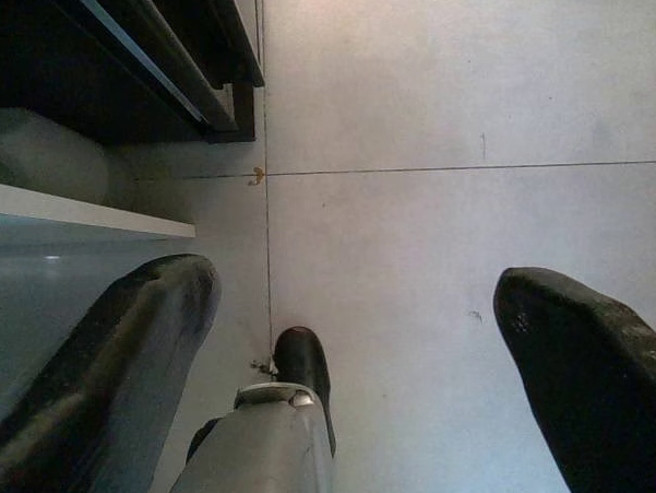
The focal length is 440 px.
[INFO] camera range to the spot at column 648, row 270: 25 in
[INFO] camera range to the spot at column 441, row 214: 25 in
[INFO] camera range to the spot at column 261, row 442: 10 in
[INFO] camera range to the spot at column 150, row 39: 12 in
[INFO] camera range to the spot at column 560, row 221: 25 in
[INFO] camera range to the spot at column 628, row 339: 3 in
